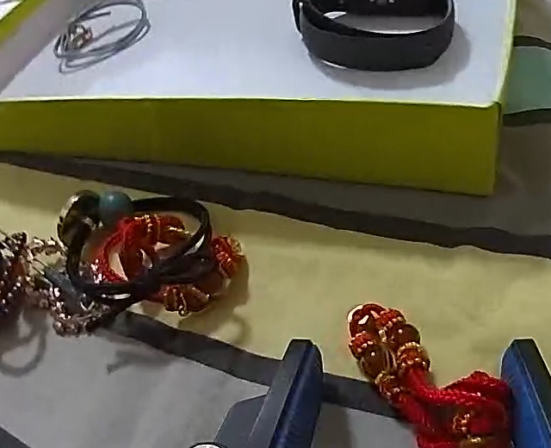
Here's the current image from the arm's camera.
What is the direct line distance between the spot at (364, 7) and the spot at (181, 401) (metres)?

Roughly 0.174 m in a straight line.

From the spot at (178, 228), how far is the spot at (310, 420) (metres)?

That's roughly 0.079 m.

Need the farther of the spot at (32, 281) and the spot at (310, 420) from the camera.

It would be the spot at (32, 281).

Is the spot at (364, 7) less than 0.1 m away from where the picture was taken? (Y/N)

N

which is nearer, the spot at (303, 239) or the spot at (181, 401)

The spot at (181, 401) is closer.

